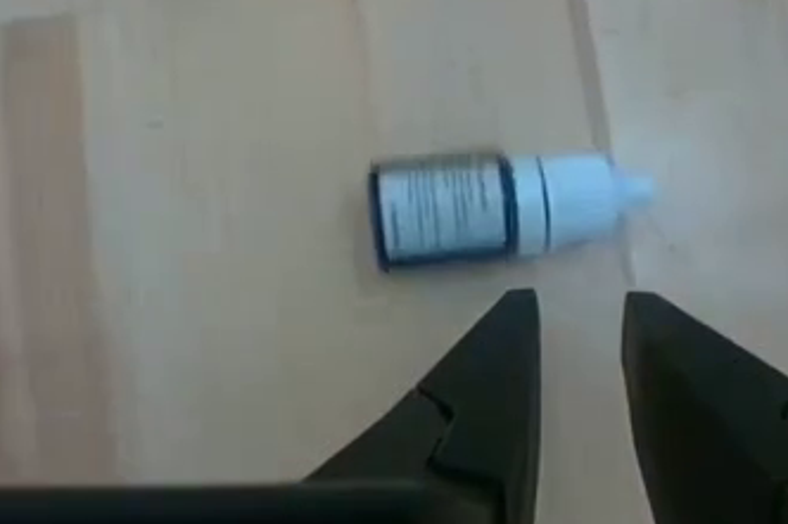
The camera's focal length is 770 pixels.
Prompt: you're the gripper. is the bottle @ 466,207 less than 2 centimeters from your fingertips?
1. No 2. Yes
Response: 1

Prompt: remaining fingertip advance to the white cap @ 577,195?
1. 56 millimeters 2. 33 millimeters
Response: 2

